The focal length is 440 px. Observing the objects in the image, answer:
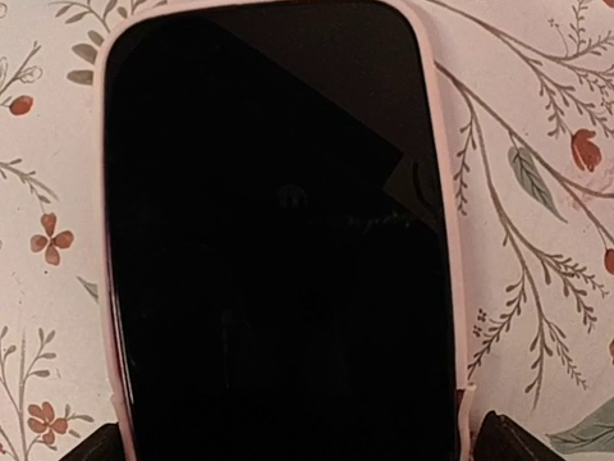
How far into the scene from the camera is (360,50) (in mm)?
94

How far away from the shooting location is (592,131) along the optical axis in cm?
10.0

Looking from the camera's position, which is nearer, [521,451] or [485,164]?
[521,451]

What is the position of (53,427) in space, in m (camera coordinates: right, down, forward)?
(-0.067, 0.053, 0.095)

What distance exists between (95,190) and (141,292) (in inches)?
1.12

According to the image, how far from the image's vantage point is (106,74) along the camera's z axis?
94 millimetres

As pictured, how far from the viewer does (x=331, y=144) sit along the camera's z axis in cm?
9.3

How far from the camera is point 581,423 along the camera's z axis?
9.7 cm

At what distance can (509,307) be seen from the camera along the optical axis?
0.321 ft

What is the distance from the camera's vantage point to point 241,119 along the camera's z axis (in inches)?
3.65

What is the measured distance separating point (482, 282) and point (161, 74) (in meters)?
0.09

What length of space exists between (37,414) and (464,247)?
0.12 metres

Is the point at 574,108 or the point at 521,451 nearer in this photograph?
the point at 521,451

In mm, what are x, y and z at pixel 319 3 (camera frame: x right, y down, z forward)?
(3, -54, 95)

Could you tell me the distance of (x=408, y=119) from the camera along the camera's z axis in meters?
0.09

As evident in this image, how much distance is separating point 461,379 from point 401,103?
6.5cm

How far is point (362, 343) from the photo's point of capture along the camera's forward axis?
0.299 feet

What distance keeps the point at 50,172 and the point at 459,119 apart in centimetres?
10.3

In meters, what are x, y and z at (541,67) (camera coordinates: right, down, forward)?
(0.063, -0.043, 0.100)

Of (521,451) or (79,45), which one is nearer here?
(521,451)

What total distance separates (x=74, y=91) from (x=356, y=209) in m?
0.08
